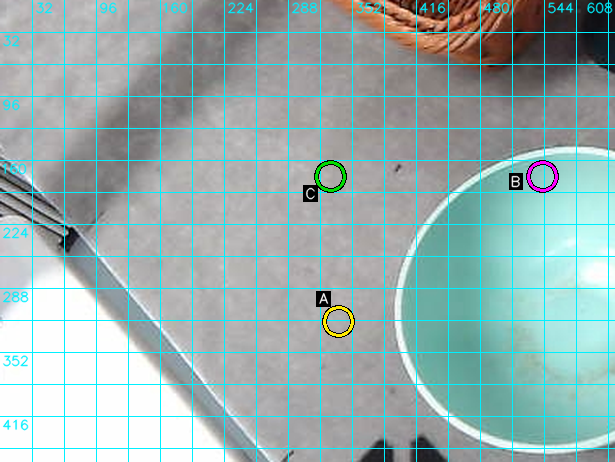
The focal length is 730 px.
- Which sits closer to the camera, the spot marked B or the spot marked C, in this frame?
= spot marked B
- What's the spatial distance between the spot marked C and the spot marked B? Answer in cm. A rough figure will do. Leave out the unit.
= 14
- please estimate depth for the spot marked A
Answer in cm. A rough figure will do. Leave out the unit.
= 36
